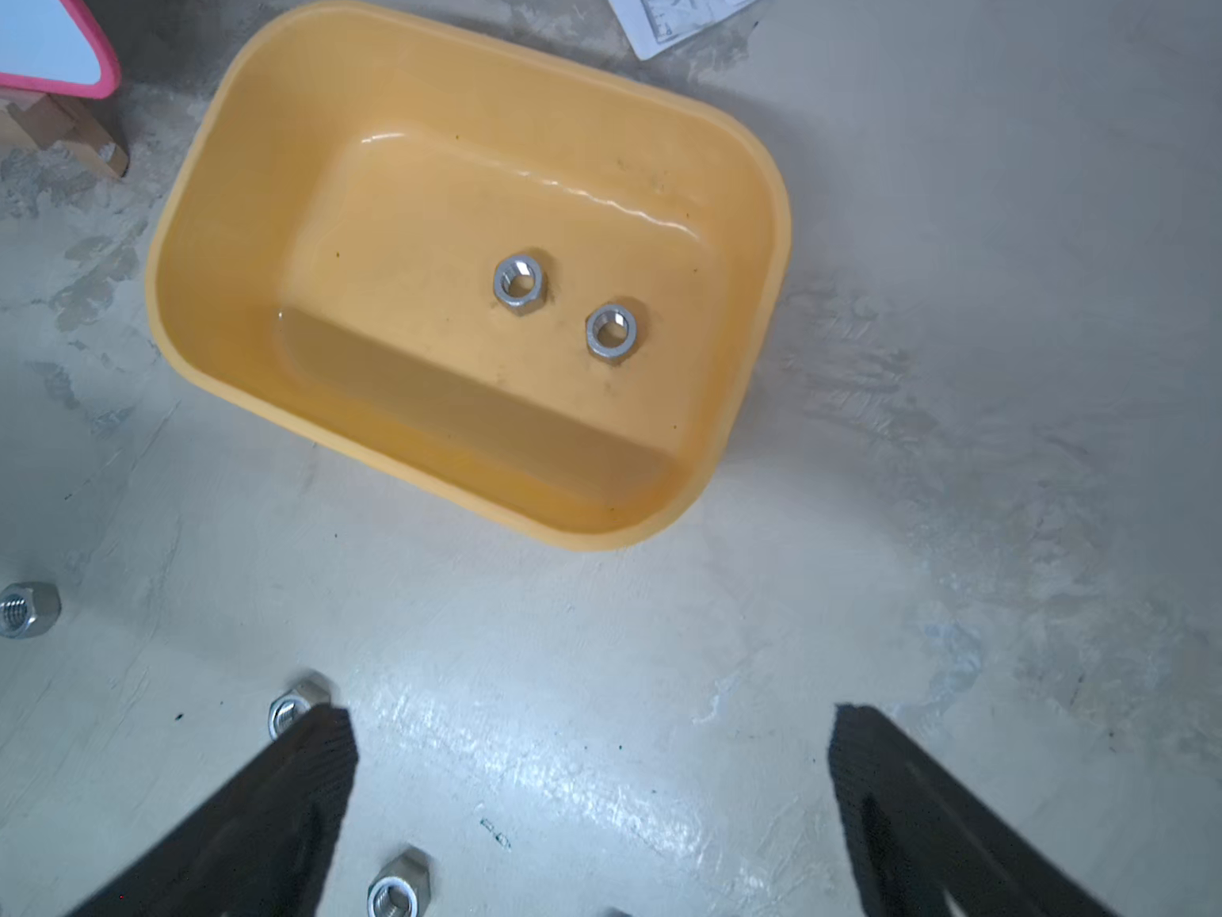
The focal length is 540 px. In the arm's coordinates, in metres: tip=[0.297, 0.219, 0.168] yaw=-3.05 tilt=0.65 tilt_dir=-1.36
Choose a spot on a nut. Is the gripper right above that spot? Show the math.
Nut: pixel (27, 608)
Spot straight below the gripper: (625, 619)
Offset right in the image ≈ -0.304 m
Offset up in the image ≈ -0.001 m
Image right, in the arm's axes = (cos(yaw), sin(yaw)) = (cos(-3.05), sin(-3.05)) = (-0.996, -0.091)
Image up, in the arm's axes = (-sin(yaw), cos(yaw)) = (0.091, -0.996)
Move = offset right · image right + offset up · image up = -0.304 · (-0.996, -0.091) + (-0.001) · (0.091, -0.996) = (0.303, 0.029) m
New position = tip + move = (0.297, 0.219) + (0.303, 0.029) = (0.600, 0.248) m
Length of the move = √(0.303² + 0.029²) = 0.304 m
Lined up (within 0.02 m)? 0.304 ≥ 0.02, so no
